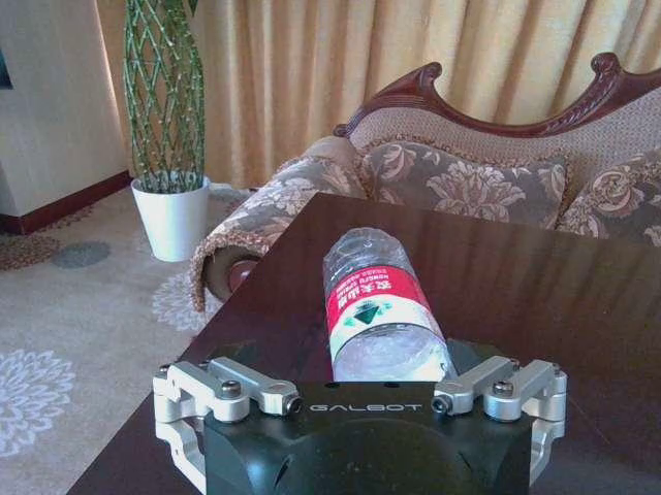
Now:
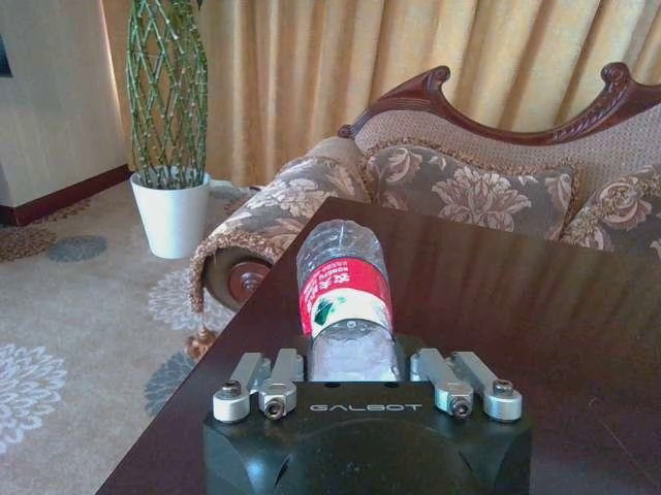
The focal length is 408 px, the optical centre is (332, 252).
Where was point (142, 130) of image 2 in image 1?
[141, 136]
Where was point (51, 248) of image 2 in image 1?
[56, 255]
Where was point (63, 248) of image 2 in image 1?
[68, 254]
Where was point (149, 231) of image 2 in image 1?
[151, 235]
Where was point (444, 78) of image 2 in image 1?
[436, 75]
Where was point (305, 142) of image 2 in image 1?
[302, 143]
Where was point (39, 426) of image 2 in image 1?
[50, 427]
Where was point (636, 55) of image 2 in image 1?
[627, 44]
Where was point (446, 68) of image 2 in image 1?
[438, 64]
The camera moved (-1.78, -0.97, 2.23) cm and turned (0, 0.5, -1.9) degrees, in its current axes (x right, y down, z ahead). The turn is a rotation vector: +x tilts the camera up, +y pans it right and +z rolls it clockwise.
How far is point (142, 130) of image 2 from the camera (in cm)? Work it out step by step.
In image 1: (141, 136)
Lens distortion: small
Corrected for the turn = (141, 136) rotated by (0, -0.5, 1.9) degrees = (141, 129)
Parallax in x = 141 − 142 = -1 px, too small to triangulate
Estimated depth ≈ 163.5 cm
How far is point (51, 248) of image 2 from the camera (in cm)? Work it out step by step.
In image 1: (56, 255)
Lens distortion: small
Corrected for the turn = (56, 255) rotated by (0, -0.5, 1.9) degrees = (51, 246)
Parallax in y = 246 − 248 = -2 px, too small to triangulate
Estimated depth ≈ 181.0 cm
